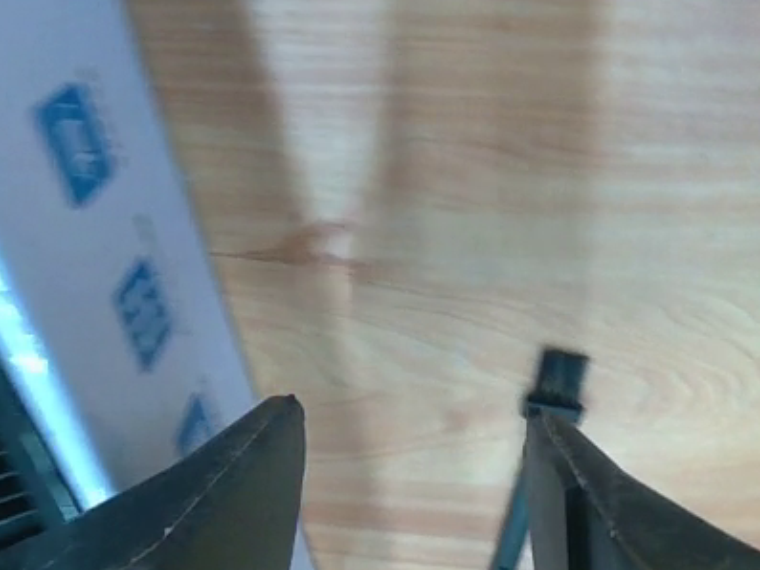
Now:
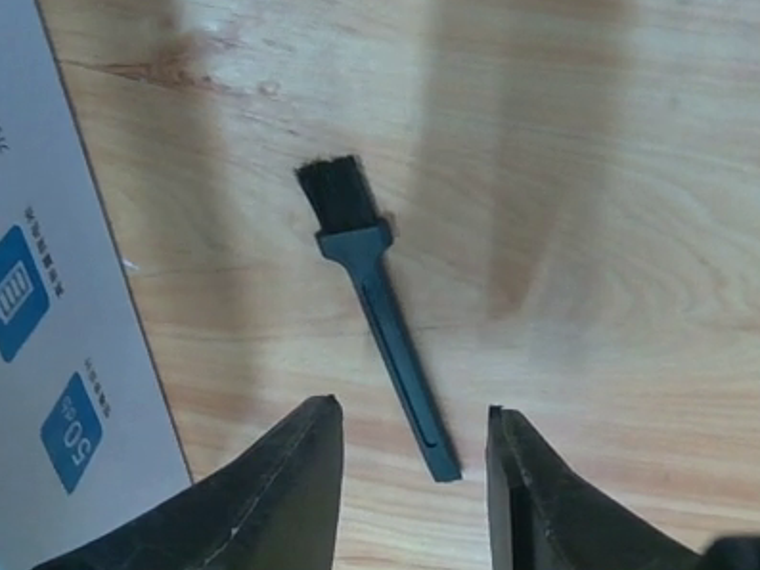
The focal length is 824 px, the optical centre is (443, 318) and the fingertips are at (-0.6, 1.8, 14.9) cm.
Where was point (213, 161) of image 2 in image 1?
[335, 317]
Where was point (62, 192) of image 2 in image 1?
[220, 357]
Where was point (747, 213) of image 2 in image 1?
out of view
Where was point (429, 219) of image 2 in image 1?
[515, 344]
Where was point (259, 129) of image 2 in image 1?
[372, 289]
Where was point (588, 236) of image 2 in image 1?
[650, 345]
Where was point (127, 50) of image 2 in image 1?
[265, 240]
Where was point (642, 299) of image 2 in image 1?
[701, 390]
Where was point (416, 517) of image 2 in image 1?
out of view
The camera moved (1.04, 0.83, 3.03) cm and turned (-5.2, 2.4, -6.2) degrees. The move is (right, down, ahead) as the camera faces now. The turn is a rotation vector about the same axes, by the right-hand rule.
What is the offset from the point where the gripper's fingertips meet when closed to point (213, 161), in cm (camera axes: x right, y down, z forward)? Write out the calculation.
Match in image 1: (335, 317)
Lens distortion: small
Corrected for the turn = (335, 317) rotated by (5.2, -2.4, 6.2) degrees = (304, 228)
Parallax in x = 304 − 213 = 91 px
Pixels from centre = 304 − 443 = -139 px
Depth = (focal length × move right − pixels from centre × move ahead) ÷ parallax = (824 × 1.04 − (-139) × 3.03) ÷ 91 = (856.96 − (-421.17)) ÷ 91 = 1278.13 ÷ 91 = 14.0 cm
Right of the camera = (x − centre x) × depth ÷ focal length = (213 − 443) × 14.0 ÷ 824 = -3.9 cm
Down from the camera = (y − centre y) × depth ÷ focal length = (161 − 318) × 14.0 ÷ 824 = -2.7 cm
Offset = (right, down, depth) − fingertips = (-3.9, -2.7, 14.0) − (-0.6, 1.8, 14.9) = (-3.3, -4.5, -0.9) cm
Between the fingers? no
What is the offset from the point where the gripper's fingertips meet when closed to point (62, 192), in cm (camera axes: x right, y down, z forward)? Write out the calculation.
Match in image 1: (220, 357)
Lens distortion: small
Corrected for the turn = (220, 357) rotated by (5.2, -2.4, 6.2) degrees = (183, 256)
Parallax in x = 183 − 62 = 121 px
Pixels from centre = 183 − 443 = -260 px
Depth = (focal length × move right − pixels from centre × move ahead) ÷ parallax = (824 × 1.04 − (-260) × 3.03) ÷ 121 = (856.96 − (-787.8)) ÷ 121 = 1644.76 ÷ 121 = 13.6 cm
Right of the camera = (x − centre x) × depth ÷ focal length = (62 − 443) × 13.6 ÷ 824 = -6.3 cm
Down from the camera = (y − centre y) × depth ÷ focal length = (192 − 318) × 13.6 ÷ 824 = -2.1 cm
Offset = (right, down, depth) − fingertips = (-6.3, -2.1, 13.6) − (-0.6, 1.8, 14.9) = (-5.7, -3.9, -1.3) cm
Between the fingers? no
